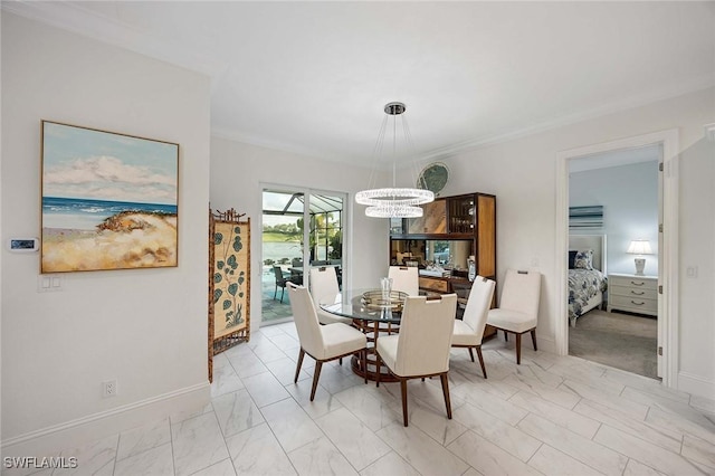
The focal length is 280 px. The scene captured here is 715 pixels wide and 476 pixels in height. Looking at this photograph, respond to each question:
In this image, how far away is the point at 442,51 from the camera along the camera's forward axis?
209 cm

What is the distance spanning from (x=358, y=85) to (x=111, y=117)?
73.5 inches

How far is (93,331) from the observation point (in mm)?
1866

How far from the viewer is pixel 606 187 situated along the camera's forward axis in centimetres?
551

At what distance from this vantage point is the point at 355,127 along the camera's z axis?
358 centimetres

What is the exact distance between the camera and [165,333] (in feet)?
6.92

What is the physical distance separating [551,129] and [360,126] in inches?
88.4

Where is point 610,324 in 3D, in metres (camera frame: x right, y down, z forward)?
(3.90, 1.34, 4.39)

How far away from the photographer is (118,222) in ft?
6.30

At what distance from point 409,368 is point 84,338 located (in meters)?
2.18

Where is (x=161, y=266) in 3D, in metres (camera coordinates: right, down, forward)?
(-1.43, 0.21, 2.07)

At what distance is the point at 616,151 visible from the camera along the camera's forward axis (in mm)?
2887

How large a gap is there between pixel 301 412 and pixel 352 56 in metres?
2.74

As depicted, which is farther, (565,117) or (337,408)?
(565,117)

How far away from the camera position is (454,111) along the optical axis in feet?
10.2

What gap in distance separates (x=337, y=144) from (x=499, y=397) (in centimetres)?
364

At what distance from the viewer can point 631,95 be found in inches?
106

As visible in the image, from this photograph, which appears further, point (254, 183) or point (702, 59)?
point (254, 183)

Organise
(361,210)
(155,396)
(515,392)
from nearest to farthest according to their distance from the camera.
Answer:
(155,396), (515,392), (361,210)

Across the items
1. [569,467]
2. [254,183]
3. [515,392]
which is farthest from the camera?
[254,183]

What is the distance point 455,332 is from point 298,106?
9.16 feet

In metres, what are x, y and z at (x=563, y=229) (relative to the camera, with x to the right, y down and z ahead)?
(2.34, -0.10, 3.23)

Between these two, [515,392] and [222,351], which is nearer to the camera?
[515,392]
